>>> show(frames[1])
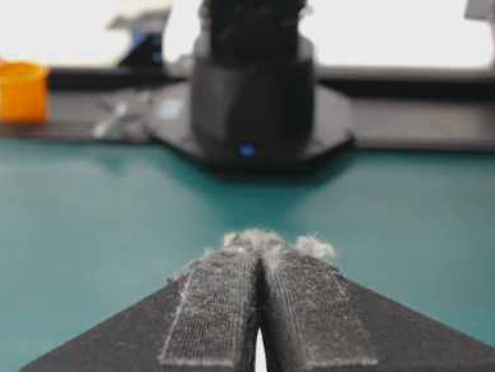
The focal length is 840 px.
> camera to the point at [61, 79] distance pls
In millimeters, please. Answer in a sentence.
I'd say 928 mm.
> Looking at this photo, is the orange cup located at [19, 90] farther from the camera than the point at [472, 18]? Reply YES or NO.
NO
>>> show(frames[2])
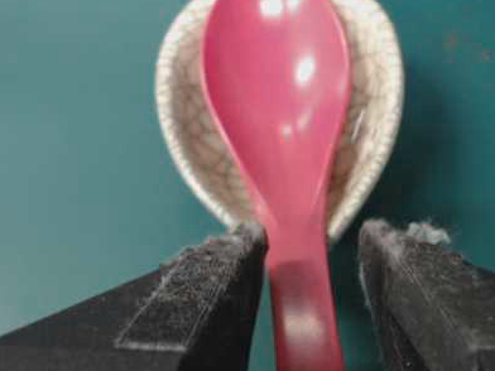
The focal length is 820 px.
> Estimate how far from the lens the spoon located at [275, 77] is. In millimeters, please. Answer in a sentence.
It's 229 mm away.
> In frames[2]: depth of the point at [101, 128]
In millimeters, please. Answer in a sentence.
It's 257 mm away.
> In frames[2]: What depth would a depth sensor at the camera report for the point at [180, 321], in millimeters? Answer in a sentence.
It's roughly 115 mm from the lens.
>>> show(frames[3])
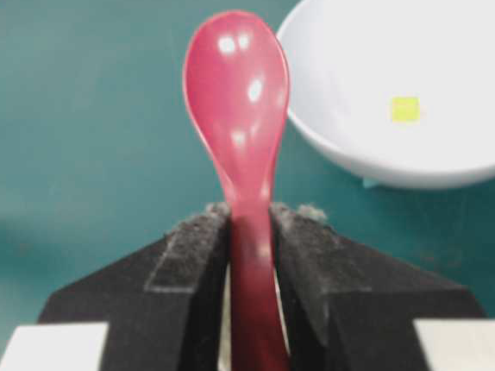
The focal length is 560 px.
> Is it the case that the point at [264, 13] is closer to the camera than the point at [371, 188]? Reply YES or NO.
NO
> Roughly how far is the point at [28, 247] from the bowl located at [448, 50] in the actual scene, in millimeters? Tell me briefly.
Just about 284 mm.
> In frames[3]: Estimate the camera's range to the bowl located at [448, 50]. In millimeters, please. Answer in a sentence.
That's 343 mm.
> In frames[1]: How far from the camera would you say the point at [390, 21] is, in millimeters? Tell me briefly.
1153 mm.
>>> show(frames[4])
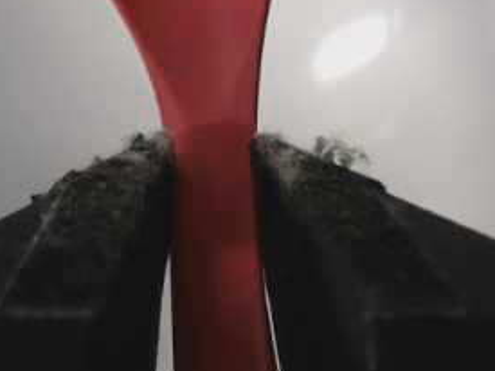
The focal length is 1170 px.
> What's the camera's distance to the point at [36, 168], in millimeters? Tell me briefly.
About 253 mm from the camera.
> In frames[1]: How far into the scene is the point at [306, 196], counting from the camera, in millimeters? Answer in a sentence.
It's roughly 739 mm from the lens.
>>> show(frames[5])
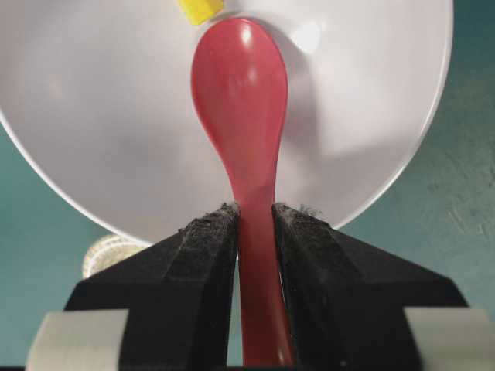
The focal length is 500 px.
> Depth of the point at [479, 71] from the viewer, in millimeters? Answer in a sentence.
It's 204 mm away.
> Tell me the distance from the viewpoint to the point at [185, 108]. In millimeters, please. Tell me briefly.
Somewhere near 208 mm.
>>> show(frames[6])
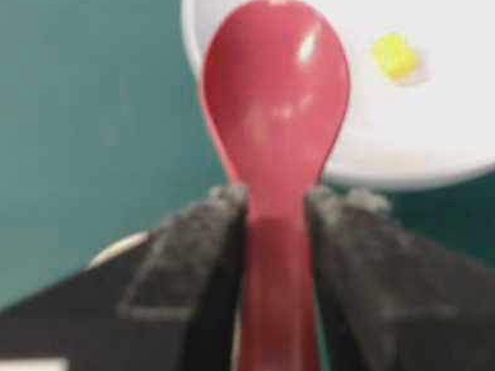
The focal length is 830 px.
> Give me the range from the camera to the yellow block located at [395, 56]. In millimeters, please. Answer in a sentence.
That's 330 mm.
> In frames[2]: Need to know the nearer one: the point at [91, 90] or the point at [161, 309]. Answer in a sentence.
It's the point at [161, 309].
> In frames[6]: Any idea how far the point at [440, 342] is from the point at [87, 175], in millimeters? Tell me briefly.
Best guess: 289 mm.
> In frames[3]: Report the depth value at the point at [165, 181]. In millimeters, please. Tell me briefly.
Depth: 355 mm.
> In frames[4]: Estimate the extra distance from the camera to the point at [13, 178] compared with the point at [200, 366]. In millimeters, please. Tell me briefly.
Roughly 93 mm farther from the camera.
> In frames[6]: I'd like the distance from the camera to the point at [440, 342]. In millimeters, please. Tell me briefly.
Around 82 mm.
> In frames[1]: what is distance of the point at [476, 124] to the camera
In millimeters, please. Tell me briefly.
Close to 873 mm.
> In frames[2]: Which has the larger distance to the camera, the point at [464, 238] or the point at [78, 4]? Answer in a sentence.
The point at [78, 4] sits farther back.
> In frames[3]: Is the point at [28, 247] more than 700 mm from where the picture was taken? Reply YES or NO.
NO
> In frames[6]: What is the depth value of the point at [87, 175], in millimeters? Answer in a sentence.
Its depth is about 356 mm.
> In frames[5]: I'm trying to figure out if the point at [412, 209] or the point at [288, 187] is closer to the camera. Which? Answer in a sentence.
The point at [288, 187] is closest.
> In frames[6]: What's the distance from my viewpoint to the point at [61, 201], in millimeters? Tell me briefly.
Depth: 352 mm.
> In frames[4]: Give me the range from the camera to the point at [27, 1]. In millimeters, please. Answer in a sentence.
I'd estimate 256 mm.
